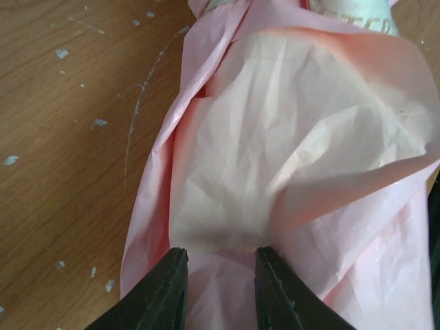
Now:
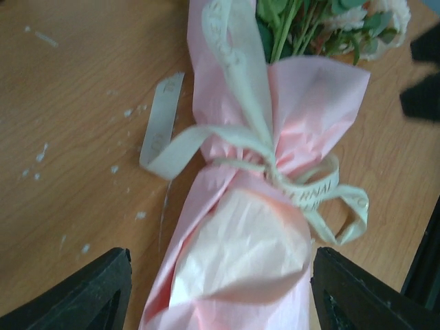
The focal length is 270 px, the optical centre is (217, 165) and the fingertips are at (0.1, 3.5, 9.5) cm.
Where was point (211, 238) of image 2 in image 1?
[219, 139]
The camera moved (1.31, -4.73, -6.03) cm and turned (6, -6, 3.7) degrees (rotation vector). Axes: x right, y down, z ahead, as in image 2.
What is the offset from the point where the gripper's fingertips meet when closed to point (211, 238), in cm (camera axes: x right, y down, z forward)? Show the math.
Match in image 1: (219, 139)
Lens distortion: small
Without the rotation = (219, 139) rotated by (-6, 6, -3.7) degrees = (247, 166)
Disparity in y = 166 - 238 = -72 px
Pixels from centre = 166 - 165 = 1 px
Depth = (focal length * move down - pixels from centre * move ahead) / disparity = (270 * (-4.73) - 1 * (-6.03)) / (-72) = (-1277.1 - (-6.03)) / (-72) = -1271.07 / (-72) = 17.7 cm
Right of the camera = (x - centre x) * depth / focal length = (211 - 217) * 17.7 / 270 = -0.4 cm
Down from the camera = (y - centre y) * depth / focal length = (238 - 165) * 17.7 / 270 = 4.8 cm
From the fingertips = (right, down, depth) - fingertips = (-0.4, 4.8, 17.7) - (0.1, 3.5, 9.5) = (-0.5, 1.3, 8.2) cm
Is that point where the fingertips would close? no
